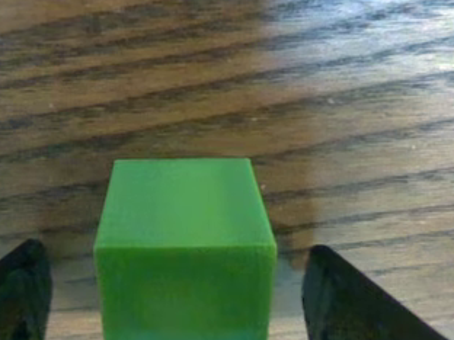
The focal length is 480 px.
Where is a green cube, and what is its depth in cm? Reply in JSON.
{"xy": [184, 243], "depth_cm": 7.0}
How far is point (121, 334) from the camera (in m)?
0.073
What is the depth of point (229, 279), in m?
0.071
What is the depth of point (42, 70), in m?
0.084
